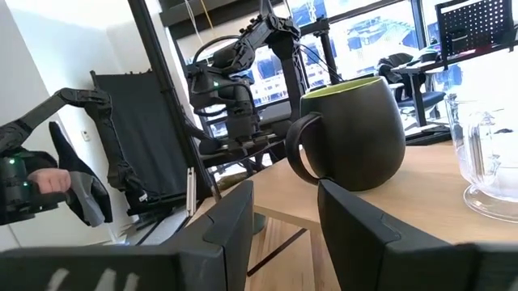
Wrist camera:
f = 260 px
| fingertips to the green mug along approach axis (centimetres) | 13.3 |
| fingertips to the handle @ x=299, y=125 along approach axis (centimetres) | 13.8 |
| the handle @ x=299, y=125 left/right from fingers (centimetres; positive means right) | +2.2 |
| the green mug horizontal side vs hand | right |
